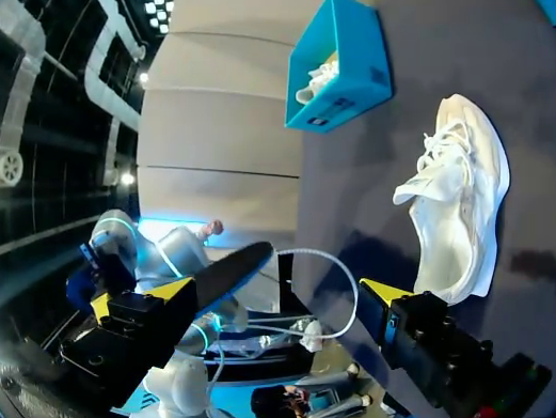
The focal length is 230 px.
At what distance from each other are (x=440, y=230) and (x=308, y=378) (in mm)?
1779

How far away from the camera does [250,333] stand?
7.468 feet

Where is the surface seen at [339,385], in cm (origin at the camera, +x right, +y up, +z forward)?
(50.7, -146.0, 138.5)

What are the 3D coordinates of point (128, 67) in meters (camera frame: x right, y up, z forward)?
(-3.636, 3.370, 3.745)

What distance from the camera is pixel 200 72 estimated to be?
1590 millimetres

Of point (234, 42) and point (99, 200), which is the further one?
point (99, 200)

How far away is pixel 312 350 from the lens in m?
2.075

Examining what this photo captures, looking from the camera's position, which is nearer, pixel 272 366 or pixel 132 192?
pixel 272 366

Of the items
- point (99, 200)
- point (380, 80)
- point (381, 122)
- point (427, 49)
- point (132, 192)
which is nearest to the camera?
point (427, 49)

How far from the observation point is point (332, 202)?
68.4 centimetres

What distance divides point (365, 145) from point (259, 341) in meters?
2.481

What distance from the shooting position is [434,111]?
29.7 cm

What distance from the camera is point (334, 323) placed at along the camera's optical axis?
604 mm

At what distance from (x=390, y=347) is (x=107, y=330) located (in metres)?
0.107

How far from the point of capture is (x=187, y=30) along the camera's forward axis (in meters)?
1.568

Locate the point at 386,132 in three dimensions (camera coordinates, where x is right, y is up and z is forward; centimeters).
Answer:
(24.0, 16.8, 43.4)

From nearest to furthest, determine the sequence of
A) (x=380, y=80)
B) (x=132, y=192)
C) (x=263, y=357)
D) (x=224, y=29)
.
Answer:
(x=380, y=80)
(x=224, y=29)
(x=263, y=357)
(x=132, y=192)

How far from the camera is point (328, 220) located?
27.68 inches

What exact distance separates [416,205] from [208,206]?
1888mm

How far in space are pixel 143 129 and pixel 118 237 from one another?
68.69 inches

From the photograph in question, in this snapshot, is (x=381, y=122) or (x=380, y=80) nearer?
(x=380, y=80)

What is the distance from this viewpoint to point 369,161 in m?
0.501

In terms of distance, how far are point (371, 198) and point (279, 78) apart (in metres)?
1.705
